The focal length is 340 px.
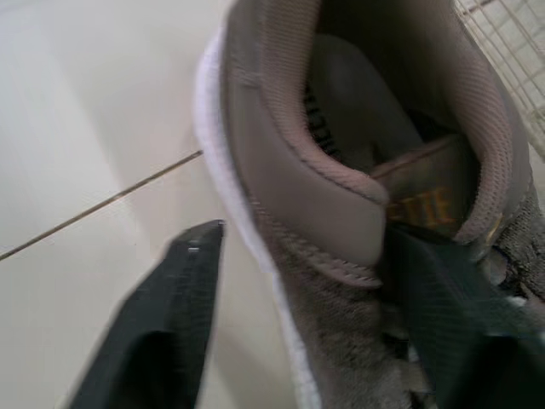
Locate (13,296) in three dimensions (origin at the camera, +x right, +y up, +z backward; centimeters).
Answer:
(-10.7, -3.7, -13.5)

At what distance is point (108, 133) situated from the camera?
15.5cm

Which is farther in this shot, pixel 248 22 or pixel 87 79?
pixel 87 79

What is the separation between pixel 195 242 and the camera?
3.21 inches

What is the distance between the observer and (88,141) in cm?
15.3

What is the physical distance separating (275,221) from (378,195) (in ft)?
0.082

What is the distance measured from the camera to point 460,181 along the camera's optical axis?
0.087m

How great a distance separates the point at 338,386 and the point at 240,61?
85 mm

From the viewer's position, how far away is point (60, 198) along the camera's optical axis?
146mm

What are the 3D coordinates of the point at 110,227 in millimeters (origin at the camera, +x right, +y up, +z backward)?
(-72, -10, -145)

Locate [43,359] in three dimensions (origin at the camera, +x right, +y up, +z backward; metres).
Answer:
(-0.091, -0.061, -0.130)

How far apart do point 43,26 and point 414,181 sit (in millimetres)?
188

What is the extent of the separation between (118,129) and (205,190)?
51 mm

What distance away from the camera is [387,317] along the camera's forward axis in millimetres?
86

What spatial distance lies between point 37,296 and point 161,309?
0.108m

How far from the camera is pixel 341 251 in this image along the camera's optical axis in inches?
3.06

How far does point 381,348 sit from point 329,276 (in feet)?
0.082

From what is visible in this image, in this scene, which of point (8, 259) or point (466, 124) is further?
point (8, 259)

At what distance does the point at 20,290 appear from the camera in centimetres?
13.6

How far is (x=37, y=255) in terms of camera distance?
0.140 meters
